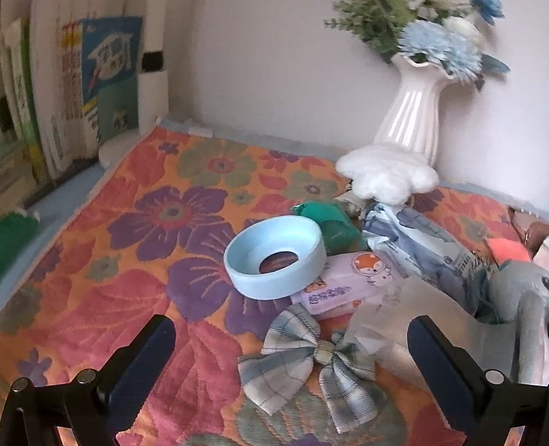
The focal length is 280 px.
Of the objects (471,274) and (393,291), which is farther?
(471,274)

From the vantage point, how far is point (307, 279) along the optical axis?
0.16 meters

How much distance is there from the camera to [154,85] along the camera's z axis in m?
0.34

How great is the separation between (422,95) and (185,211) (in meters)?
0.28

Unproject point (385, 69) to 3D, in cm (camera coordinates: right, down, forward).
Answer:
(16.2, -23.3, 34.6)

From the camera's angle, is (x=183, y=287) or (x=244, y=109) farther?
(x=244, y=109)

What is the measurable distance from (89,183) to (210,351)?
0.27m

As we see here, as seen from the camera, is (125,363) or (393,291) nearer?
(125,363)

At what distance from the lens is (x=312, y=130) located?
16.59 inches

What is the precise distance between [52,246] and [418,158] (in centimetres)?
33.5

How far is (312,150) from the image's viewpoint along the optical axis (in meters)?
0.39

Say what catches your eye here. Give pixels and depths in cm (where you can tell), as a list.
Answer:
- green pouch [333, 222]: 21.5 cm
- printed wipes pack [419, 242]: 18.9 cm
- light blue ring [272, 255]
- plaid fabric bow [324, 350]: 13.6 cm
- purple tissue pack [342, 283]: 17.4 cm

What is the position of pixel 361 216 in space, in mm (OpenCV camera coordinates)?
(69, -6, 213)

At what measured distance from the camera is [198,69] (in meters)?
0.38

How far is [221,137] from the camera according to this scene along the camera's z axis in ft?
1.20

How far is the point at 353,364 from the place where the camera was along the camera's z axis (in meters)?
0.13

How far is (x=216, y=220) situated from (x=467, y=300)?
8.35 inches

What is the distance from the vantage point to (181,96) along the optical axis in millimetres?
411
